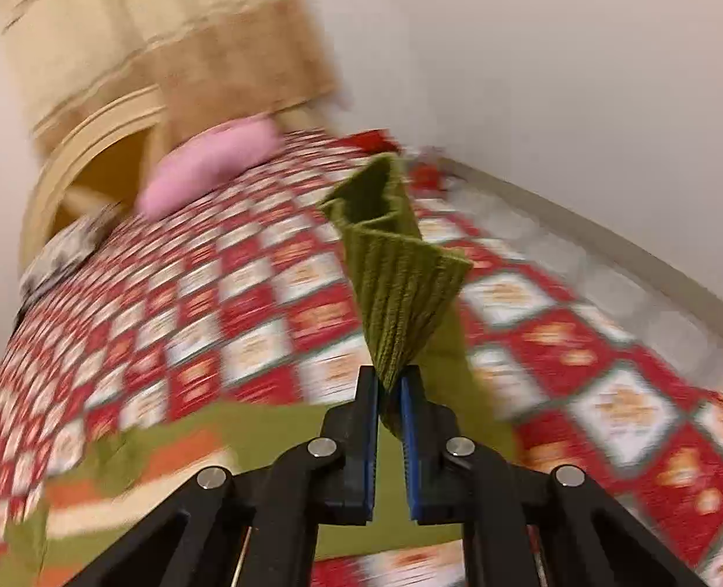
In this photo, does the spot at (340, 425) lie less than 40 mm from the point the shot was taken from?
no

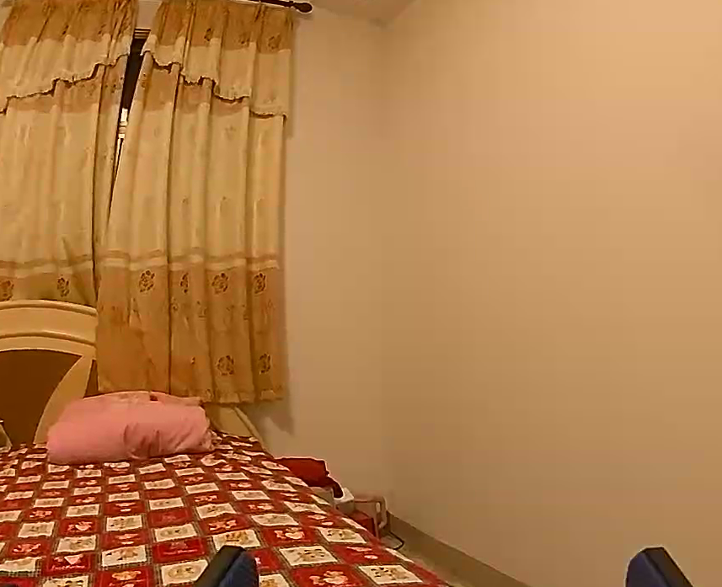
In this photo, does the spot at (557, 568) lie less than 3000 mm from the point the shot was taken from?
yes

